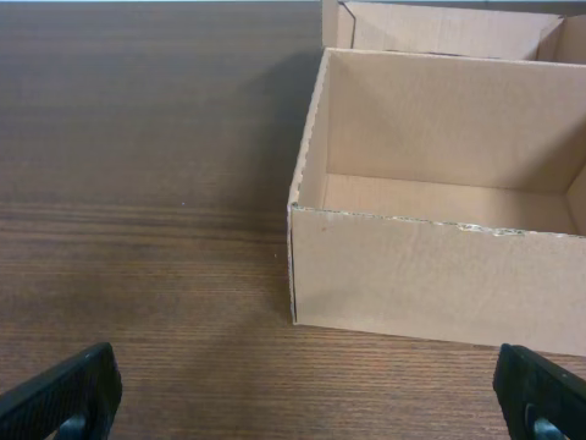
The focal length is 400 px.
For the log: distance between the spot at pixel (293, 394) and the spot at pixel (121, 73), in inches? 15.0in
For the log: distance between the spot at pixel (337, 91) and the spot at pixel (103, 21), in inches? 16.3in
For the log: distance between the spot at pixel (513, 154) and the spot at pixel (222, 204), in inches? 8.4in
what's the gap in depth from the spot at pixel (121, 73) to the spot at pixel (103, 21)
Give it in inches. 3.5in
The spot at pixel (360, 253) — depth, in inches? 6.7in
I want the one farther from the camera, the spot at pixel (337, 91) or the spot at pixel (293, 394). The spot at pixel (337, 91)
